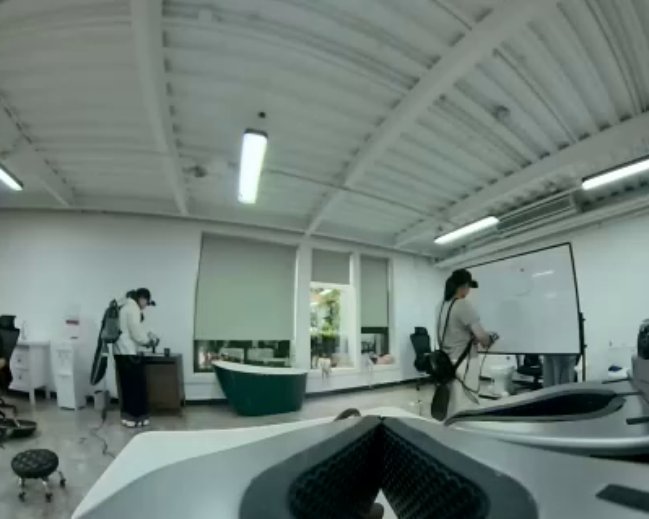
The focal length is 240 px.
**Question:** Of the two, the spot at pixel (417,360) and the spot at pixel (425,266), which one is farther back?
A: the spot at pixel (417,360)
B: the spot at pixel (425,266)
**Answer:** B

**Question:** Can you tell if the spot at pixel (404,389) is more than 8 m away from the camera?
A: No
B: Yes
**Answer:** A

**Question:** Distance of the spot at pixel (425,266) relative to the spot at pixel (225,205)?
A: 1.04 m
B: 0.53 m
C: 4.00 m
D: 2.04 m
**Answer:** C

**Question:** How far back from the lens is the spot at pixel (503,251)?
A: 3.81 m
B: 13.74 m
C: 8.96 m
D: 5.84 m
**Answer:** A

